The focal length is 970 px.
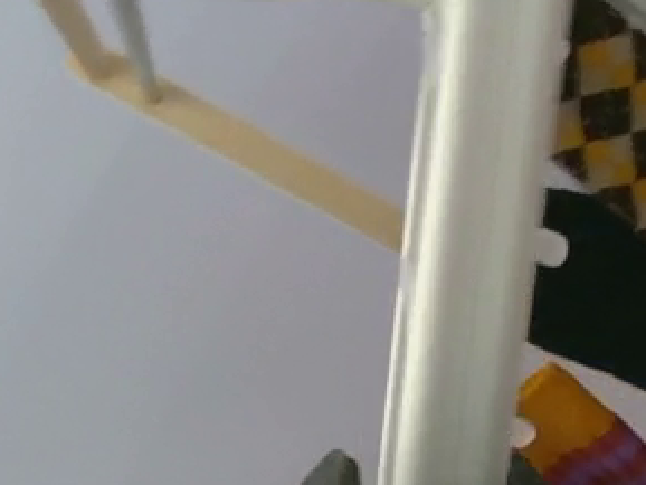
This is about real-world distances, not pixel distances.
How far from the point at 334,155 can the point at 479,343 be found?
700 mm

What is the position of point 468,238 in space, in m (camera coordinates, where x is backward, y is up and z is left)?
(-0.108, 0.000, -0.016)

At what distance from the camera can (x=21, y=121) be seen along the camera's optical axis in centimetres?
78.2

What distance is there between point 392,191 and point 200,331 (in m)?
0.195

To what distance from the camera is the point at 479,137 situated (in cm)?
10.6

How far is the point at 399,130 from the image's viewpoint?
80.6 centimetres

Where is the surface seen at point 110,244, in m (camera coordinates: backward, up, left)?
(-0.795, -0.003, 0.164)

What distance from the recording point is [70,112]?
0.785m

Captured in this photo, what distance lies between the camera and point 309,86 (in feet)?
2.616

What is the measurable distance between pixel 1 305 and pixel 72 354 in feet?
0.214

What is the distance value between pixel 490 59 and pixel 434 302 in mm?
27

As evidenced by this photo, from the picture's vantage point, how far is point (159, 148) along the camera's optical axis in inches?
31.15

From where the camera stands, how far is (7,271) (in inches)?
31.12

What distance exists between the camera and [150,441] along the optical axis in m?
0.810

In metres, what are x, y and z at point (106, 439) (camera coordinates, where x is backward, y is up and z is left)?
(-0.807, -0.161, 0.174)

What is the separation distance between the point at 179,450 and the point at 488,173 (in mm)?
740

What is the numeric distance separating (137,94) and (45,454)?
1.203 ft

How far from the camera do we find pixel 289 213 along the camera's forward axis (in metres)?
0.803
